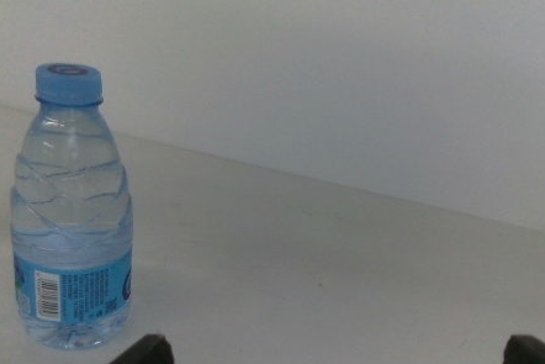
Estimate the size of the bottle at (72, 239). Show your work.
Physical size ≈ 16.7 cm
Edge pixels: (72, 64), (72, 348)
Apparent size = 348 - 64 = 284 px
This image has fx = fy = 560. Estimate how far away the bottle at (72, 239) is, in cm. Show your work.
Depth = focal length × physical size / apparent size = 560 × 16.7 / 284 = 32.9 cm
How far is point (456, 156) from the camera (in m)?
0.629
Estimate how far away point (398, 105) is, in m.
0.611
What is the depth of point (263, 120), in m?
0.638
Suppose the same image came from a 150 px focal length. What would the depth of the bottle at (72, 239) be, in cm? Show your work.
Depth = focal length × physical size / apparent size = 150 × 16.7 / 284 = 8.8 cm
